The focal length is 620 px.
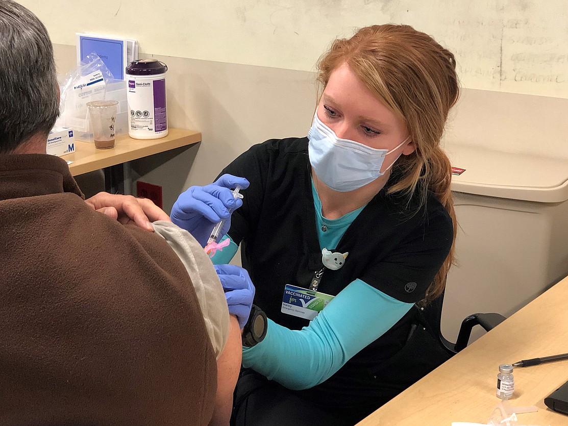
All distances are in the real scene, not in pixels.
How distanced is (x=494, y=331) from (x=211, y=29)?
1634mm

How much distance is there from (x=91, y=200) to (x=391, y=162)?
2.08ft

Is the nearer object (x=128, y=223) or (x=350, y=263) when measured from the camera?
(x=128, y=223)

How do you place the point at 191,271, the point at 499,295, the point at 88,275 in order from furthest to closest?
the point at 499,295 → the point at 191,271 → the point at 88,275

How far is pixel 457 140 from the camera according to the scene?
1969 mm

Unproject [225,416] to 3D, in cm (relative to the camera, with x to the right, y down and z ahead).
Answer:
(-9, 31, 96)

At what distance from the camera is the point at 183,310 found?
2.22ft

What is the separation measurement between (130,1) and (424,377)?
79.7 inches

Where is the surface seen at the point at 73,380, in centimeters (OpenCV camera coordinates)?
(-21, 17, 62)

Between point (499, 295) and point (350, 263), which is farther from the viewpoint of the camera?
point (499, 295)

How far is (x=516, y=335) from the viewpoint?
1231 millimetres

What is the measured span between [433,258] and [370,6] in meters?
1.04

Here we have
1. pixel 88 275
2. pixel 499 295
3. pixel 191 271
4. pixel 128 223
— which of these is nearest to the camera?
pixel 88 275

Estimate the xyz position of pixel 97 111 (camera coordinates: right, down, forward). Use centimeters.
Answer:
(-68, -37, 225)

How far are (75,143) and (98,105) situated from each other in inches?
6.8

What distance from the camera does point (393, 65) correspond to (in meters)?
1.24

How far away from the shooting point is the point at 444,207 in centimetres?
139

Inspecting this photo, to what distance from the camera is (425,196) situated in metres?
1.37

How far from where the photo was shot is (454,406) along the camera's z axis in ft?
3.30

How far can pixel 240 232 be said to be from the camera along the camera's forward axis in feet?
4.72

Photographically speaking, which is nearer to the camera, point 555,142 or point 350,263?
point 350,263

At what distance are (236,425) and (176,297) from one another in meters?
0.79

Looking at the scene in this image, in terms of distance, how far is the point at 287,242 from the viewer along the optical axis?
142cm
